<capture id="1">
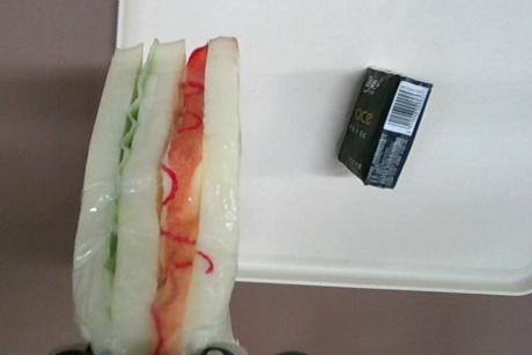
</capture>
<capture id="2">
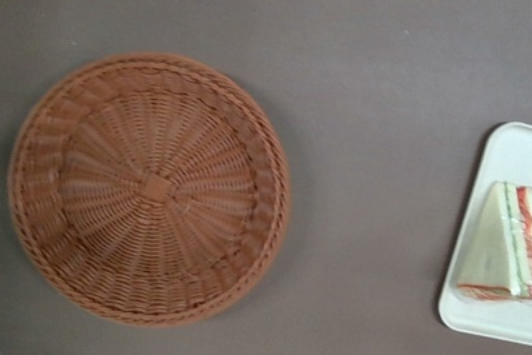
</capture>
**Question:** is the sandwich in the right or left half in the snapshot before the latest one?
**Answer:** Left

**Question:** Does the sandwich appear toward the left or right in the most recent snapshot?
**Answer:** Right

